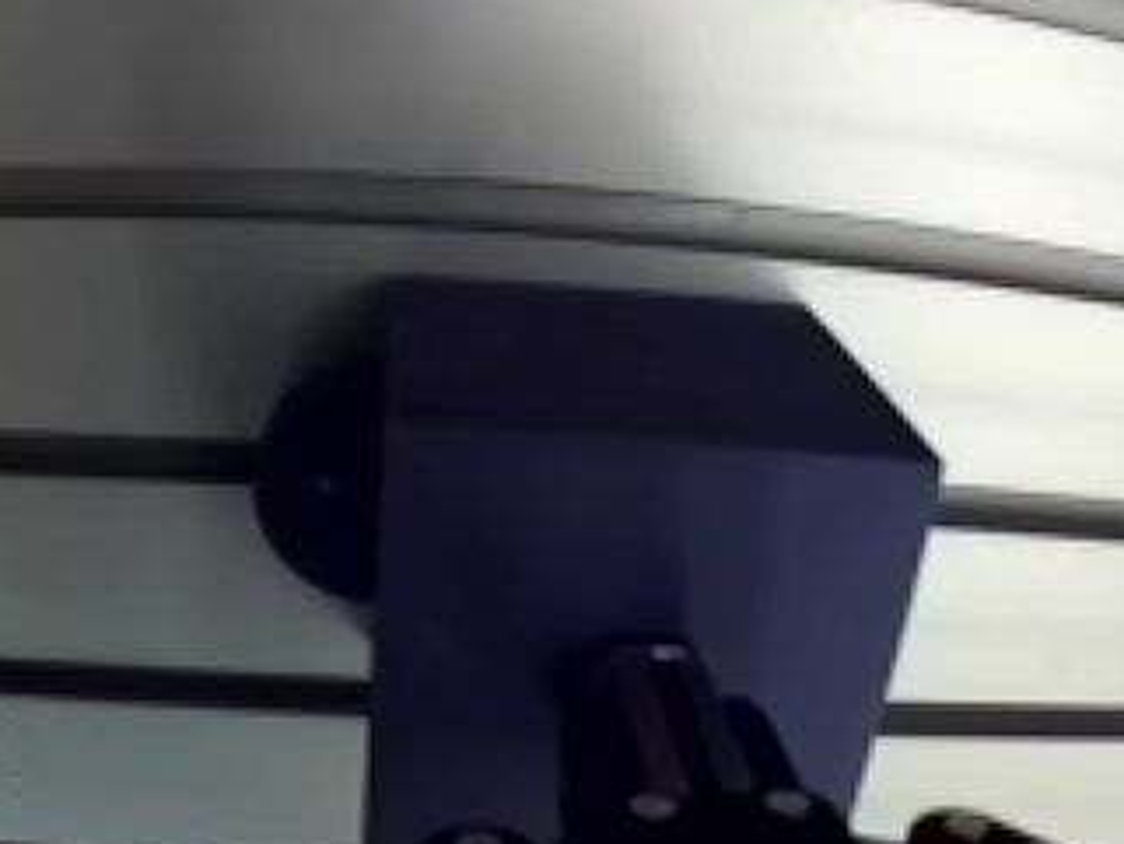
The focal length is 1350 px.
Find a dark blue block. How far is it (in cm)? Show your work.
Pixel: (653, 464)
Opposite edges: (381, 572), (913, 576)
Apparent size = sqrt((913 - 381)**2 + (576 - 572)**2) = 532 px
Actual size ~ 7.3 cm
Depth = focal length * actual size / apparent size = 1350 * 7.3 / 532 = 18.5 cm
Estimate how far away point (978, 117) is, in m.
0.212
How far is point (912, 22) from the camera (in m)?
0.204
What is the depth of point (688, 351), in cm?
20.1
